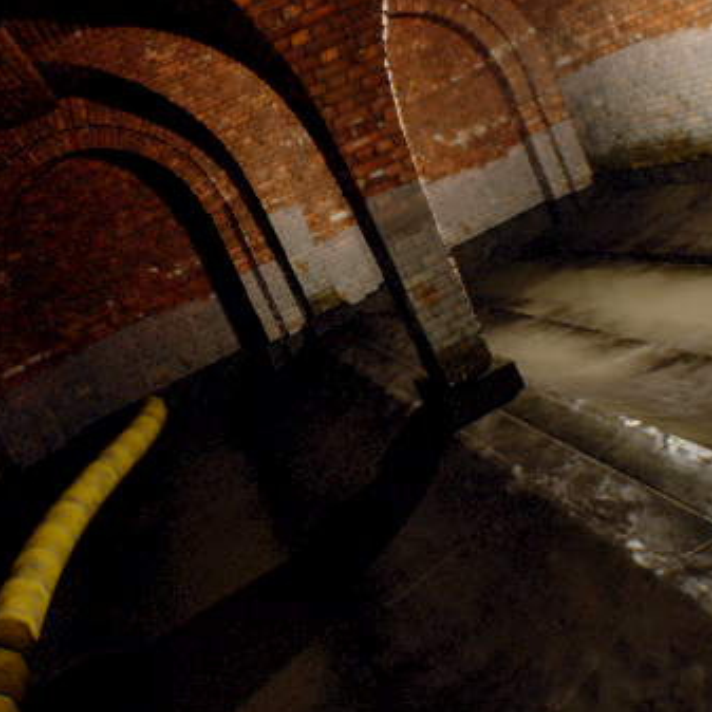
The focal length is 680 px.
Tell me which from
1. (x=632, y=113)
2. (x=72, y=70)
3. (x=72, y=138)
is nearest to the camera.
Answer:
(x=72, y=70)

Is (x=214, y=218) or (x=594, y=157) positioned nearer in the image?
(x=214, y=218)

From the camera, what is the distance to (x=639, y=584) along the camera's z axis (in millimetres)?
3284

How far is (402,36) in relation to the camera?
9863 millimetres

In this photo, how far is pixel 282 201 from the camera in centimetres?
912

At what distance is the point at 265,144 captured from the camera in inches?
347

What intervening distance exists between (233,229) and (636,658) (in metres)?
7.59

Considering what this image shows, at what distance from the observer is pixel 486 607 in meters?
3.90

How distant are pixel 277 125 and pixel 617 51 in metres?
4.64

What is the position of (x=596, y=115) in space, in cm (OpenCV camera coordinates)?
(349, -361, 992)

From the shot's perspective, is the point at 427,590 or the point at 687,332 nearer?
the point at 427,590

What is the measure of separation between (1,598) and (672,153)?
9.07 m

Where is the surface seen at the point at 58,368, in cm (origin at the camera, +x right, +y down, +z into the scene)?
(-438, 13, 960)

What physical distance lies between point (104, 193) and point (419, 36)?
533cm

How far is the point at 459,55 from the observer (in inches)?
400

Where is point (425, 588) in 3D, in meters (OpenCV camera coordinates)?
(0.38, 1.33, 4.29)

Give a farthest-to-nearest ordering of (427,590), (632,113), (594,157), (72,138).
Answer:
(594,157) > (632,113) > (72,138) > (427,590)

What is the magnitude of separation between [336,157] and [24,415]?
255 inches

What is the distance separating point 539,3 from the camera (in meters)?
9.39

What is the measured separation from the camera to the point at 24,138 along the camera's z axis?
323 inches

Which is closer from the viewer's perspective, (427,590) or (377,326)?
(427,590)

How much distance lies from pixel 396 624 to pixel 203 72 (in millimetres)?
6578

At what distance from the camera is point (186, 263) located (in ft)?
32.3
